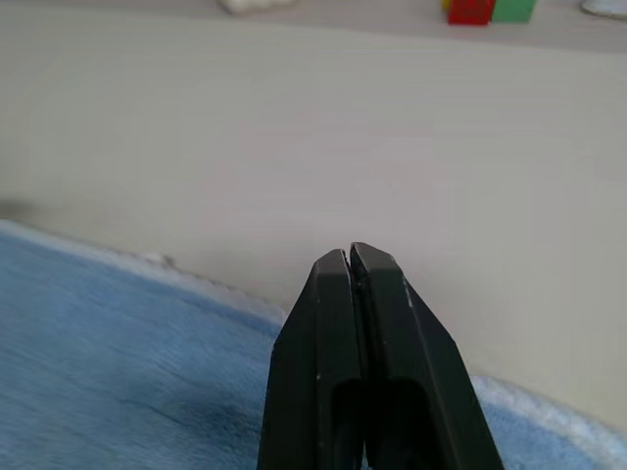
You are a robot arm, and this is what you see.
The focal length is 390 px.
So which is further, the point at [348, 335] or the point at [173, 345]?
Answer: The point at [173, 345] is further away.
The point at [381, 334] — depth? No need to be exact.
Answer: Approximately 6 cm.
What's the distance to the point at [251, 389] from the camera position? No need to be exact.
Answer: Roughly 11 cm from the viewpoint.
How far into the scene is the point at [157, 249], counting from the camera? No need to be exact.
Answer: It's about 15 cm away.
Find the distance between the point at [127, 280] and the camera. No need to be exact.
Answer: The camera is 14 cm from the point at [127, 280].
